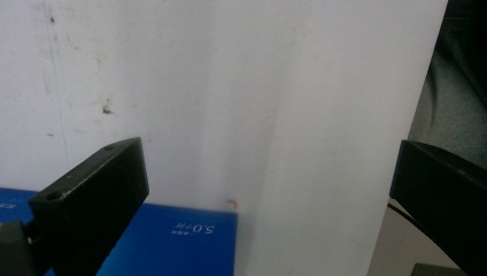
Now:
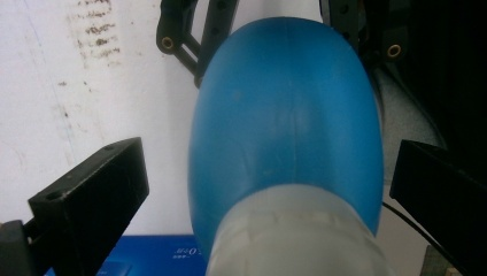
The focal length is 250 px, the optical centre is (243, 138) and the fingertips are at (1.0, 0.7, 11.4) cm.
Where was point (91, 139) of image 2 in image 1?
[82, 61]
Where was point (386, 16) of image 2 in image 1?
out of view
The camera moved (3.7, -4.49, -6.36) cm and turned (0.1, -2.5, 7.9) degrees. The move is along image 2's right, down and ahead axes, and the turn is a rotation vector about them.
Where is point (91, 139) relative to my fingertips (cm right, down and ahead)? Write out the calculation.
Same point in image 1: (82, 61)
Lens distortion: small
Without the rotation = (82, 61) rotated by (-0.1, 2.5, -7.9) degrees = (88, 85)
Disparity in y = 85 - 139 = -54 px
Pixels from centre = 85 - 138 = -53 px
Depth = (focal length * move down - pixels from centre * move ahead) / disparity = (250 * (-4.49) - (-53) * (-6.36)) / (-54) = (-1122.5 - 337.08) / (-54) = -1459.58 / (-54) = 27.0 cm
Right of the camera: about -16.6 cm
Down from the camera: about 0.2 cm
From the fingertips = (right, down, depth) - fingertips = (-16.6, 0.2, 27.0) - (1.0, 0.7, 11.4) = (-17.6, -0.5, 15.6) cm
Is that point where the fingertips would close? no
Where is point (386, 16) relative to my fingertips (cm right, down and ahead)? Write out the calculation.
Same point in image 1: out of view, so can't triangulate
Estimated depth: about 9.6 cm
Right of the camera = (x - centre x) * depth / focal length = (386 - 243) * 9.6 / 250 = 5.5 cm
Down from the camera = (y - centre y) * depth / focal length = (16 - 138) * 9.6 / 250 = -4.7 cm
From the fingertips = (right, down, depth) - fingertips = (5.5, -4.7, 9.6) - (1.0, 0.7, 11.4) = (4.5, -5.4, -1.8) cm
Is that point where the fingertips would close? no
